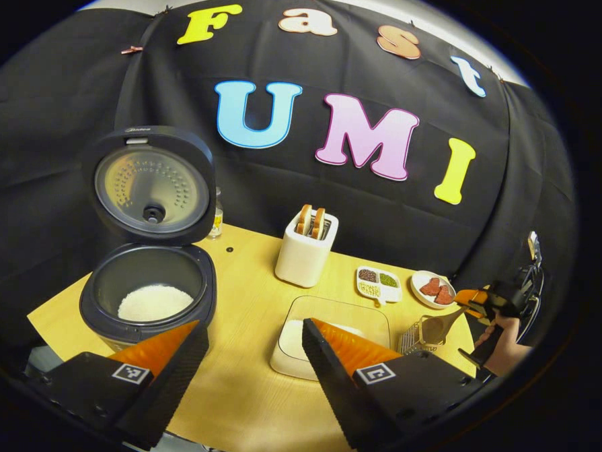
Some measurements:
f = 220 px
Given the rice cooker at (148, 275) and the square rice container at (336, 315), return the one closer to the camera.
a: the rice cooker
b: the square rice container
a
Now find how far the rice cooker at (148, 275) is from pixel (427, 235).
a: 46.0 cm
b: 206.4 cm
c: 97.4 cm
c
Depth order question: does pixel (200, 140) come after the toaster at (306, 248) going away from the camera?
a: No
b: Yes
a
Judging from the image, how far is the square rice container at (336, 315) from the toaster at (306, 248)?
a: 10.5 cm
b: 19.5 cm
b
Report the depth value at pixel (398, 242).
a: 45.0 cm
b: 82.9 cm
b
